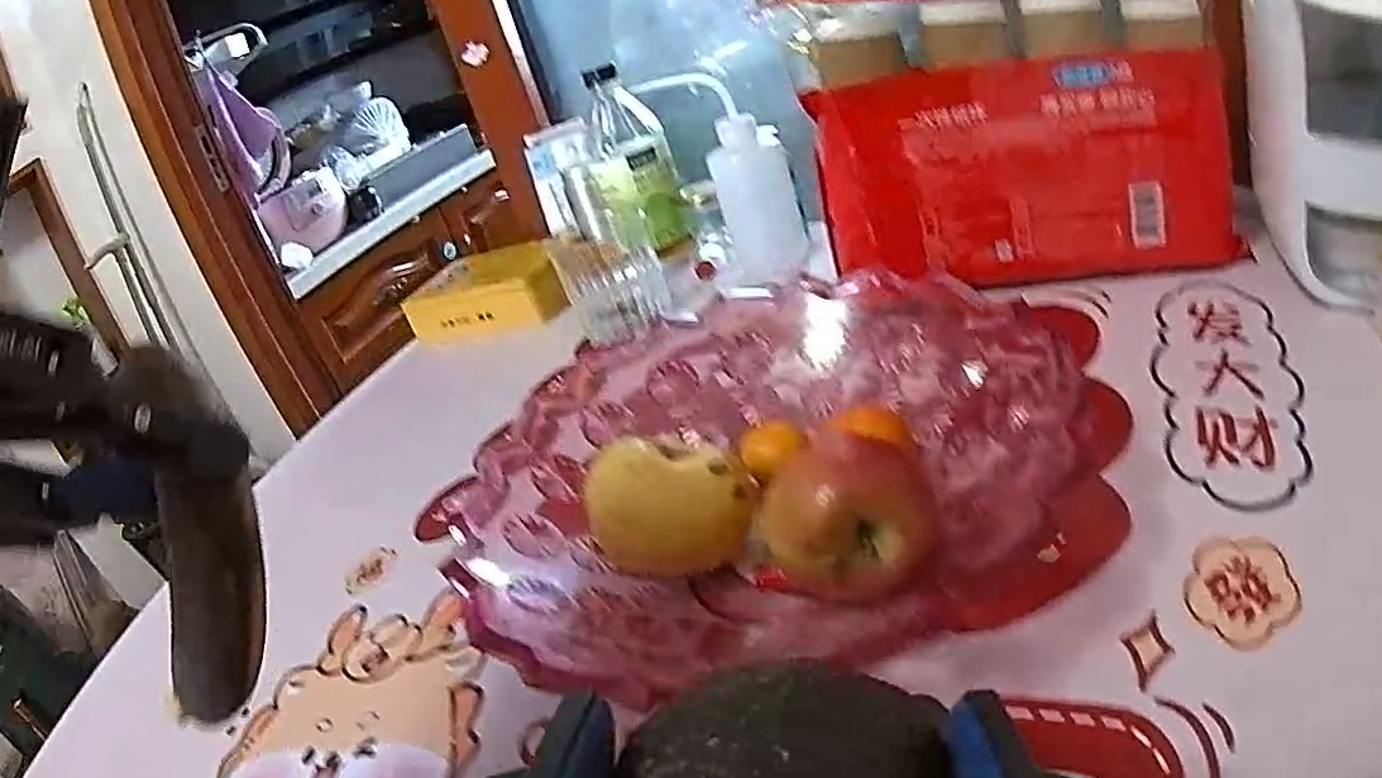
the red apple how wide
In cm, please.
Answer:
7 centimeters
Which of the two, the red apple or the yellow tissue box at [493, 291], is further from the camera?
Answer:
the yellow tissue box
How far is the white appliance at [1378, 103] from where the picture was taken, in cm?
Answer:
29 centimeters
